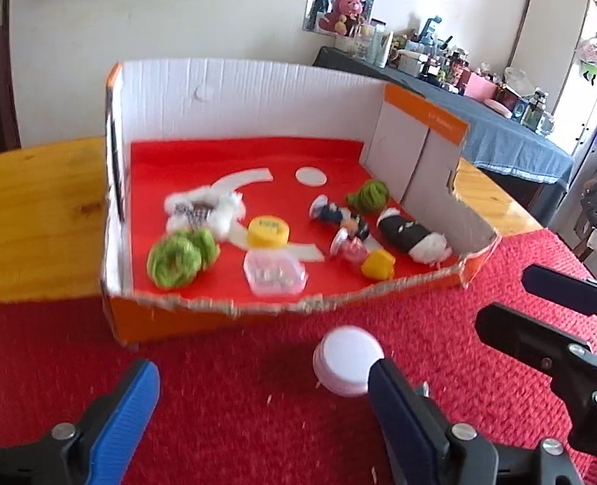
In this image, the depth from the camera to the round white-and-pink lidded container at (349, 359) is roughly 18 cm.
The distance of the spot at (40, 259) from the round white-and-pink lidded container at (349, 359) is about 22 cm.
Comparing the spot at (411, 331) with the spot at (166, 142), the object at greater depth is the spot at (166, 142).
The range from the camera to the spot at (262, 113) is 32 cm.
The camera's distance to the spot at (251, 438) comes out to 14 cm.
